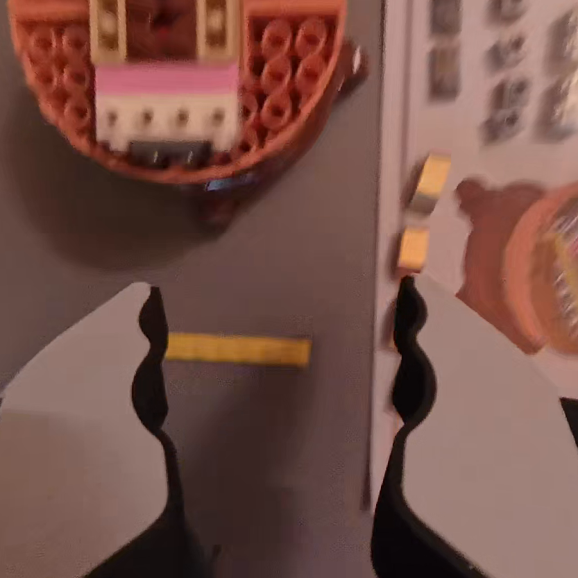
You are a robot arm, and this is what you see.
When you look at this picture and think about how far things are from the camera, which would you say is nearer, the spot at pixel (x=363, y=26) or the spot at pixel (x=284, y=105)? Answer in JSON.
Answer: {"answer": "spot at pixel (x=284, y=105)"}
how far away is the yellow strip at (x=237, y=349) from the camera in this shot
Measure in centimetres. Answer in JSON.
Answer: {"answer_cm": 19.2}
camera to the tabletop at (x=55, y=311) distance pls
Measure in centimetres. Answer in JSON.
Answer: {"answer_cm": 19.7}
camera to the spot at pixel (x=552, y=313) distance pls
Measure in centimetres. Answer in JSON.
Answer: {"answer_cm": 18.6}
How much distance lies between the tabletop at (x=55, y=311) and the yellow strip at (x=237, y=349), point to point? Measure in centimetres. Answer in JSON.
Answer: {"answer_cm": 6.6}
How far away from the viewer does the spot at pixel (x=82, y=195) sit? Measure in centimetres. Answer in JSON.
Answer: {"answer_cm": 19.5}
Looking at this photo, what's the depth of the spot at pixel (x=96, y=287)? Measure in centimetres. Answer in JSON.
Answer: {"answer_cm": 19.6}
